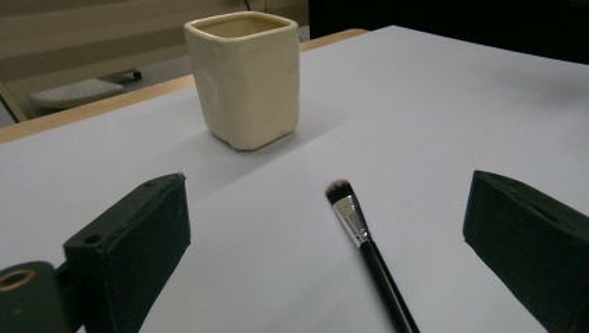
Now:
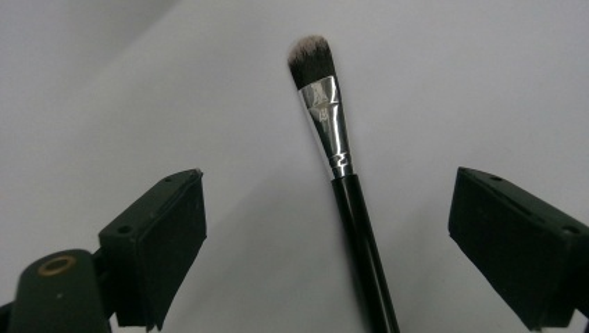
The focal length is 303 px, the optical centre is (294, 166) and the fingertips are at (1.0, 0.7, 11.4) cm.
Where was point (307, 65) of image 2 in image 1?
[337, 192]
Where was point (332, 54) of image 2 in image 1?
[352, 186]
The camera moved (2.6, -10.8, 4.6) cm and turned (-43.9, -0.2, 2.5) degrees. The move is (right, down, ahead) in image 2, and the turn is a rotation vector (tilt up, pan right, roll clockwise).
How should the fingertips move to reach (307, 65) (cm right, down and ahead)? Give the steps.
In image 1: (337, 192)
Lens distortion: small
With the camera's turn undone = (337, 192) rotated by (43.9, 0.2, -2.5) degrees = (346, -82)
Parallax in y = -82 - 65 = -147 px
Pixels from centre = -82 - 166 = -248 px
Depth = (focal length × move down - pixels from centre × move ahead) / parallax = (303 × (-10.8) - (-248) × 4.6) / (-147) = (-3272.4 - (-1140.8)) / (-147) = -2131.6 / (-147) = 14.5 cm
Right of the camera = (x - centre x) × depth / focal length = (307 - 294) × 14.5 / 303 = 0.6 cm
Down from the camera = (y - centre y) × depth / focal length = (65 - 166) × 14.5 / 303 = -4.8 cm
Offset = (right, down, depth) - fingertips = (0.6, -4.8, 14.5) - (1.0, 0.7, 11.4) = (-0.4, -5.5, 3.1) cm
Between the fingers? no
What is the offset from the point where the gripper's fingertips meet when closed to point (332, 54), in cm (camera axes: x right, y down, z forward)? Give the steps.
In image 1: (352, 186)
Lens distortion: small
With the camera's turn undone = (352, 186) rotated by (43.9, 0.2, -2.5) degrees = (366, -93)
Parallax in y = -93 - 54 = -147 px
Pixels from centre = -93 - 166 = -259 px
Depth = (focal length × move down - pixels from centre × move ahead) / parallax = (303 × (-10.8) - (-259) × 4.6) / (-147) = (-3272.4 - (-1191.4)) / (-147) = -2081 / (-147) = 14.2 cm
Right of the camera = (x - centre x) × depth / focal length = (332 - 294) × 14.2 / 303 = 1.8 cm
Down from the camera = (y - centre y) × depth / focal length = (54 - 166) × 14.2 / 303 = -5.2 cm
Offset = (right, down, depth) - fingertips = (1.8, -5.2, 14.2) - (1.0, 0.7, 11.4) = (0.8, -5.9, 2.8) cm
Between the fingers? no
